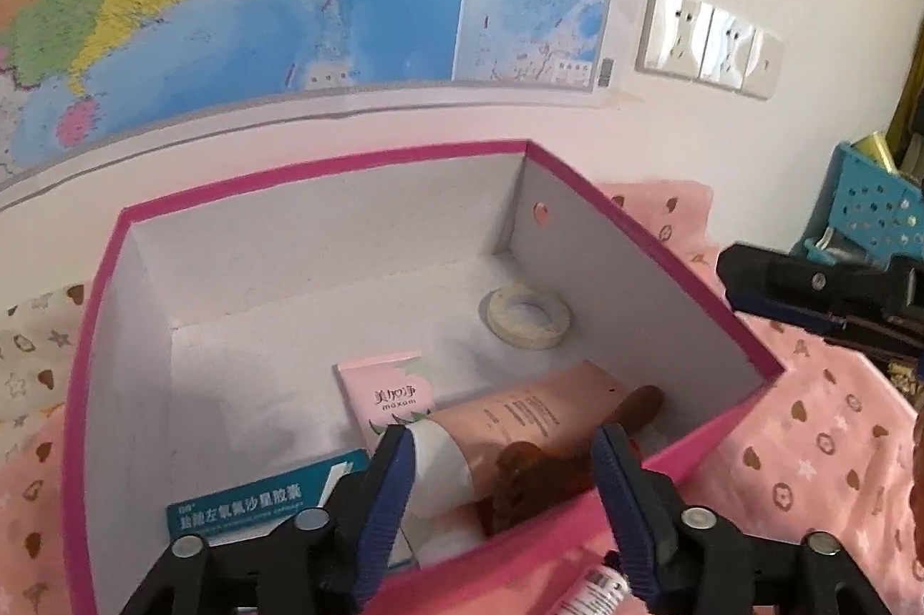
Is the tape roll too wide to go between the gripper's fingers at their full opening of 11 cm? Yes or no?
No

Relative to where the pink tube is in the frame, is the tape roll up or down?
Up

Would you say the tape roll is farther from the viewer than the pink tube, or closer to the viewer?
Farther

